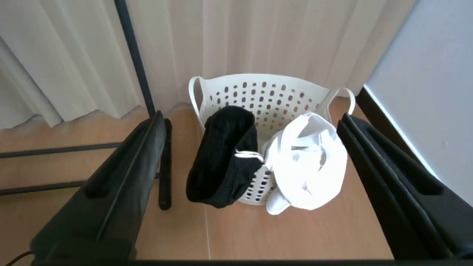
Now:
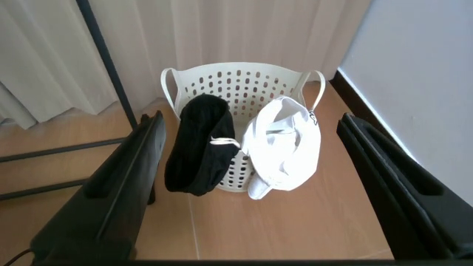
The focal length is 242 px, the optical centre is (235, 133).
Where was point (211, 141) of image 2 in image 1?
[236, 154]
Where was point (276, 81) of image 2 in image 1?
[301, 95]
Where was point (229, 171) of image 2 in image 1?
[250, 185]
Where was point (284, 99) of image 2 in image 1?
[312, 116]
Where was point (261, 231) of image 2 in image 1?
[276, 248]
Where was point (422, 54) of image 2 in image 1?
[459, 76]
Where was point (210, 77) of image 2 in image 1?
[235, 87]
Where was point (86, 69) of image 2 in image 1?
[114, 72]
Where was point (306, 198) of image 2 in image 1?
[324, 217]
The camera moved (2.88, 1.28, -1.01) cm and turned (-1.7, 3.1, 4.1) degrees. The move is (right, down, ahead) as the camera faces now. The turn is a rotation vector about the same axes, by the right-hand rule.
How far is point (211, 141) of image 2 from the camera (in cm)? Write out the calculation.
In image 1: (236, 154)
Lens distortion: small
With the camera's turn undone = (236, 154) rotated by (1.7, -3.1, -4.1) degrees = (224, 147)
Disparity in x = 224 - 211 = 13 px
Pixels from centre = 224 - 235 = -11 px
Depth = (focal length * move right - pixels from centre * move ahead) / disparity = (242 * 2.88 - (-11) * (-1.01)) / 13 = (696.96 - 11.11) / 13 = 685.85 / 13 = 52.8 cm
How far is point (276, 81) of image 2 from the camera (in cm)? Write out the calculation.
In image 1: (301, 95)
Lens distortion: small
With the camera's turn undone = (301, 95) rotated by (1.7, -3.1, -4.1) degrees = (284, 84)
Disparity in x = 284 - 276 = 8 px, too small to triangulate
Depth ~ 85.8 cm
